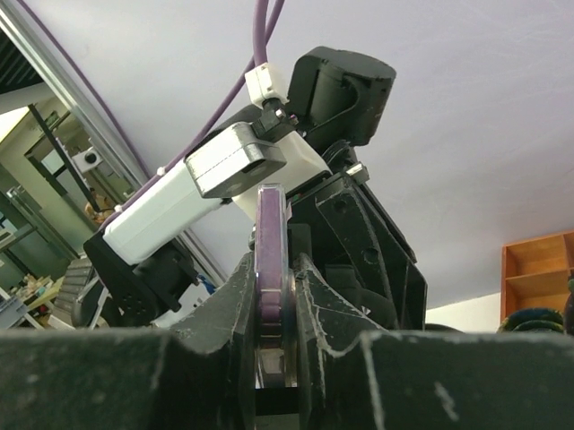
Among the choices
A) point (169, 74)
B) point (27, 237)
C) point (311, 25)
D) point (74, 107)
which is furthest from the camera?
point (27, 237)

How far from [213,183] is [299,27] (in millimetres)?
472

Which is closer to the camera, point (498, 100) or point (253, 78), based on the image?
point (253, 78)

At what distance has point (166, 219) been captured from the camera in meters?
0.395

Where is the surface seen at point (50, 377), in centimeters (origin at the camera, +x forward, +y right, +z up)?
(3.1, -2.0, -1.3)

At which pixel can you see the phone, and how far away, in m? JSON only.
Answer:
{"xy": [271, 237], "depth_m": 0.129}

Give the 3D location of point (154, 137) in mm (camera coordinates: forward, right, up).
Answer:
(772, -265, 155)

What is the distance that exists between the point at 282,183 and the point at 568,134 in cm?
52.3

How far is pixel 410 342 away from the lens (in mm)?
34

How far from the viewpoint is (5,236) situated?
4968 mm

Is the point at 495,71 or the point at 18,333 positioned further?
the point at 495,71

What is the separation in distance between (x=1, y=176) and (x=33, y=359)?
6283 mm

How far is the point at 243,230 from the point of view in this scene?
82.0 centimetres

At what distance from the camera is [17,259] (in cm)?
502.5

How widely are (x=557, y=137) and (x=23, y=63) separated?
4697 mm

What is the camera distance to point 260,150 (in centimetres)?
19.3

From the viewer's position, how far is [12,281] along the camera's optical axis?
16.137ft

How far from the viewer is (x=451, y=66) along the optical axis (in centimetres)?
55.2
